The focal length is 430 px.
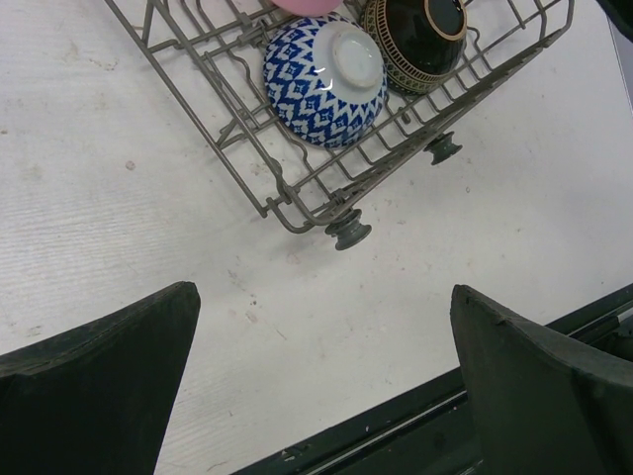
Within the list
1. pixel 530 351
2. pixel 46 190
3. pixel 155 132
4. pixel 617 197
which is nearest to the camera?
pixel 530 351

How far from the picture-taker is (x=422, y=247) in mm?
428

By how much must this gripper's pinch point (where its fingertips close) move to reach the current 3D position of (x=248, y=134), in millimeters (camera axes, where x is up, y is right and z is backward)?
(91, -50, -155)

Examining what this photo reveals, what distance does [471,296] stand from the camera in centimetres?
12.5

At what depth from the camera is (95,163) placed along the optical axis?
30.9cm

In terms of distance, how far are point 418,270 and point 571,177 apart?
299 mm

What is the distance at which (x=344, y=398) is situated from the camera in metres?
0.368

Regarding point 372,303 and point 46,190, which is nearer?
point 46,190

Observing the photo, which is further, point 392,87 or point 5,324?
point 392,87

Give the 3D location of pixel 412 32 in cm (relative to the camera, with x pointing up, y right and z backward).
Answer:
(18.6, 8.8, -38.5)

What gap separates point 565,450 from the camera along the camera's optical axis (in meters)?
0.071

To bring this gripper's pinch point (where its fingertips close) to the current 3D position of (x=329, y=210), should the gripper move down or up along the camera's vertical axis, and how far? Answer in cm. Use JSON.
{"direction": "up", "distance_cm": 3.7}

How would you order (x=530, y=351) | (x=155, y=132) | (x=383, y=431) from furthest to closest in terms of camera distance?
(x=383, y=431) > (x=155, y=132) > (x=530, y=351)

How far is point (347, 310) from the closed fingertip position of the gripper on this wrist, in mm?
238

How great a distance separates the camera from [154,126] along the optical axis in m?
0.331

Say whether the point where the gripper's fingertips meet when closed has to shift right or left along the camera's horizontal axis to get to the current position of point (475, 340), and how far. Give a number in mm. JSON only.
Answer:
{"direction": "right", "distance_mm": 43}

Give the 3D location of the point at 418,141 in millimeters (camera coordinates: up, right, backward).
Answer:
(75, 80, -330)

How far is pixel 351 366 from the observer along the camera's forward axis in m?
0.375

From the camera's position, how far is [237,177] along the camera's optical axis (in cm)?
33.1

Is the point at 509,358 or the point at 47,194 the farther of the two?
the point at 47,194

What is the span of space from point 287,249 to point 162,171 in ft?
0.376

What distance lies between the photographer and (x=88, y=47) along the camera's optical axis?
0.318 meters

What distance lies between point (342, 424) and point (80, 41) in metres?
0.362

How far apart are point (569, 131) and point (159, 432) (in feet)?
2.067

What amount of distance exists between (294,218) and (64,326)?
18.5 centimetres

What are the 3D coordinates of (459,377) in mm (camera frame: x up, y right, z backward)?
(-144, 147, -429)

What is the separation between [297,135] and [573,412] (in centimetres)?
34.2
